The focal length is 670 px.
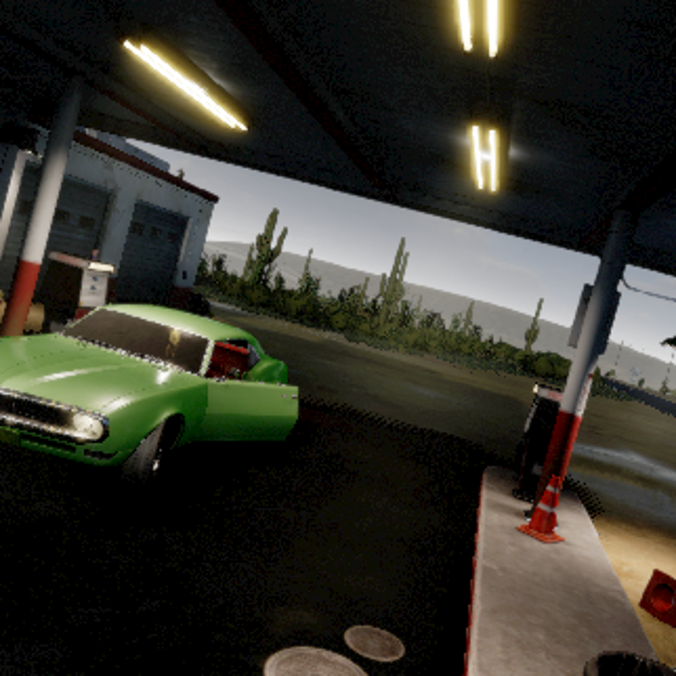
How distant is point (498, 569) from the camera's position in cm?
609

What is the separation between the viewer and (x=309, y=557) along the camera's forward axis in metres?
5.92

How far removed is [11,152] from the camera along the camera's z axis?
543 inches

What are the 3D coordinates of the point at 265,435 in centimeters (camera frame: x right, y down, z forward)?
(-82, 116, 818)

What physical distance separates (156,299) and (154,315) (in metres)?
15.6

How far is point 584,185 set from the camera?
7930 mm

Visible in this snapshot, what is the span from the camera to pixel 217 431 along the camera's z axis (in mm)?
7611

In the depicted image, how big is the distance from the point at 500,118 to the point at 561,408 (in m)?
3.68

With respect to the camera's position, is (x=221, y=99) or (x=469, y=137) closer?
(x=469, y=137)

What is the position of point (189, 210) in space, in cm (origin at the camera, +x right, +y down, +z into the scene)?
(-484, -427, 2318)

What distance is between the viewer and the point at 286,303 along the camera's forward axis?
142 ft

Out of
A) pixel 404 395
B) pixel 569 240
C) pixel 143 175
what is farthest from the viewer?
pixel 143 175

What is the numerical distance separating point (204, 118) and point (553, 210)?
563 cm

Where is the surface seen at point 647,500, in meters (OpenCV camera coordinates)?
(5.63, 2.95, 11.66)

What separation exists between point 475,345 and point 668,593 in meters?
52.5

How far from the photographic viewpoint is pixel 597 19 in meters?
3.88

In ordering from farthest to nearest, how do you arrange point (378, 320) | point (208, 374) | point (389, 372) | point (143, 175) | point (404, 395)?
point (378, 320), point (389, 372), point (143, 175), point (404, 395), point (208, 374)

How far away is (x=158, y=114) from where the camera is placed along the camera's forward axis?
10981 mm

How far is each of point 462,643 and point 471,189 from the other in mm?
7076

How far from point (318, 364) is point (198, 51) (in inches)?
525

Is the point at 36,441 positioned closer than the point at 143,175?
Yes

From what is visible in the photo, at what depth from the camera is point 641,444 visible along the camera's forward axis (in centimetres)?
2081
